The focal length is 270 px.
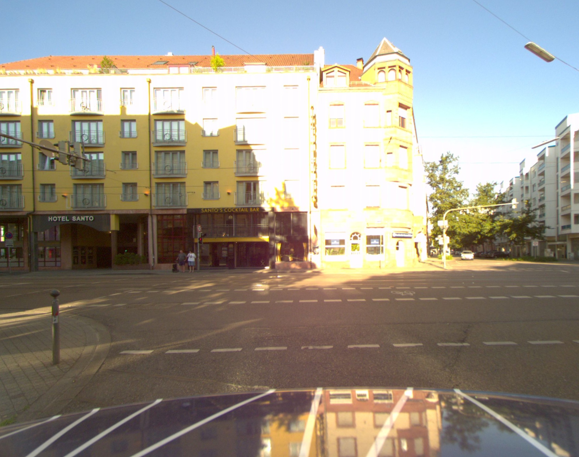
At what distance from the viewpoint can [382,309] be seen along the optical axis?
6.68 m

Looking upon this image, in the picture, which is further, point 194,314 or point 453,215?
point 453,215

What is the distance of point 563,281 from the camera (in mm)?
11222

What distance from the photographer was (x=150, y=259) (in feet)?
80.3

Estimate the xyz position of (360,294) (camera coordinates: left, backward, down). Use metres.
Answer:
(-2.56, -9.08, 2.34)

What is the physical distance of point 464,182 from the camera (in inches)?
1910

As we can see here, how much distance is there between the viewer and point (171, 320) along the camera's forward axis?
672cm

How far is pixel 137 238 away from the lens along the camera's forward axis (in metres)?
28.7

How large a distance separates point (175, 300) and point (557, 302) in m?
11.8

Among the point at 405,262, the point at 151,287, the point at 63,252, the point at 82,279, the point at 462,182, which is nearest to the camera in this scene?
the point at 151,287

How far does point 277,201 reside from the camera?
77.0 ft

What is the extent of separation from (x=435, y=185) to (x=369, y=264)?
37.8m

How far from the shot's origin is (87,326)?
6616 mm

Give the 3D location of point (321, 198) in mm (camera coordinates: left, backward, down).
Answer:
(-2912, -23161, -2558)

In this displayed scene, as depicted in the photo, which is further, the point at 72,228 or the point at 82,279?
the point at 72,228

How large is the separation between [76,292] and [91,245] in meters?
22.0

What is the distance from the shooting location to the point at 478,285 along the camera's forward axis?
421 inches

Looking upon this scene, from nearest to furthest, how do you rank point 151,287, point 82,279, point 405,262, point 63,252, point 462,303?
point 462,303
point 151,287
point 82,279
point 405,262
point 63,252

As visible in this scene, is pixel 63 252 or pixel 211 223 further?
pixel 63 252

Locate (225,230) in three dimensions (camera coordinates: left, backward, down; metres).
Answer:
(5.36, -24.26, 0.29)

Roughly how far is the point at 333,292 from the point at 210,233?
16.9 meters

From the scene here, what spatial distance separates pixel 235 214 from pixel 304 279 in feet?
37.2

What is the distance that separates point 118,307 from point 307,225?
650 inches
